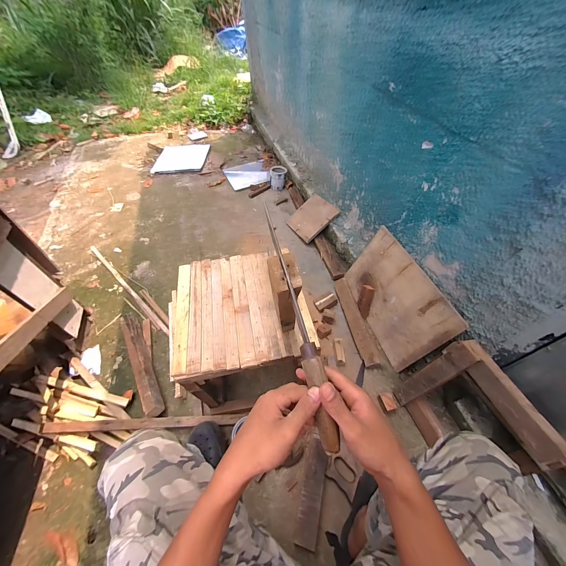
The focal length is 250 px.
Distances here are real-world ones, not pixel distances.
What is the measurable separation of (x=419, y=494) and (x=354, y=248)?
1109mm

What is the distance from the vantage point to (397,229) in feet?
3.35

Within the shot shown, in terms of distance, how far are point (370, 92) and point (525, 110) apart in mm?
576

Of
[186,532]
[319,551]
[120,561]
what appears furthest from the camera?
[319,551]

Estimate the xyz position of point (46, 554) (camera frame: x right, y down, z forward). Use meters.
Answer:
(-0.663, 0.763, 0.708)

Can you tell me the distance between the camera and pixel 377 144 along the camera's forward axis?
3.263 ft

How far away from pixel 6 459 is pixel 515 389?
157.1cm

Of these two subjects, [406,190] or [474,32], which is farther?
[406,190]

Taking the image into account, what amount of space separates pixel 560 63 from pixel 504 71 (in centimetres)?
10.2

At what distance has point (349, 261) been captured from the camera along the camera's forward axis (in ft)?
4.26

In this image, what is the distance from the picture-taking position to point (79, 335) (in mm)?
1066

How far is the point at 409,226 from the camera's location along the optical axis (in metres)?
0.95

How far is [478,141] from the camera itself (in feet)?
2.05

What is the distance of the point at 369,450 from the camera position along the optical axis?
0.889 feet

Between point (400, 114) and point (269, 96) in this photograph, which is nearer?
point (400, 114)

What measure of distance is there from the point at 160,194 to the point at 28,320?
1343 millimetres

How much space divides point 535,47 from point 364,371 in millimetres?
980

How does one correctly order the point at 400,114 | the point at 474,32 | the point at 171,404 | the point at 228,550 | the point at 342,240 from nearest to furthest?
1. the point at 228,550
2. the point at 474,32
3. the point at 400,114
4. the point at 171,404
5. the point at 342,240

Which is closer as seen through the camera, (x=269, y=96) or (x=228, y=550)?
(x=228, y=550)

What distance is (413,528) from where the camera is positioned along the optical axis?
0.29 meters

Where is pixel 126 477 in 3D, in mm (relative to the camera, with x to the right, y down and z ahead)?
(-245, 305, 395)

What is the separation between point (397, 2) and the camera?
71.9 centimetres

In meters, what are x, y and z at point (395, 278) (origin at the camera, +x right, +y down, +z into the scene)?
(0.466, -0.018, 1.042)
